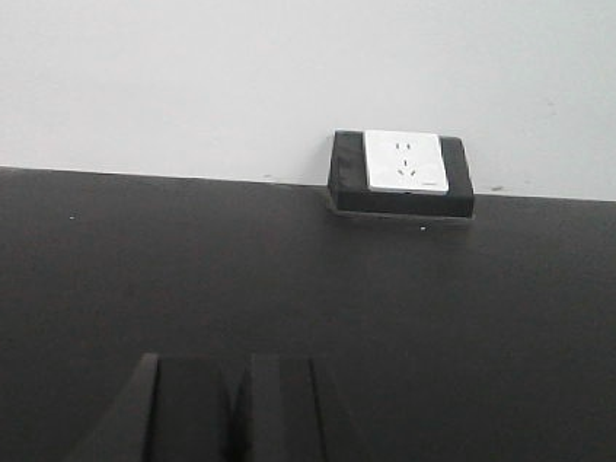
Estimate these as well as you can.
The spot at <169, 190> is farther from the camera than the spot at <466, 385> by 31 cm.
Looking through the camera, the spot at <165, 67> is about 78 cm away.
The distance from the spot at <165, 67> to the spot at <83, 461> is 73 cm.
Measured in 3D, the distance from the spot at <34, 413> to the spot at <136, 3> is 50 cm.
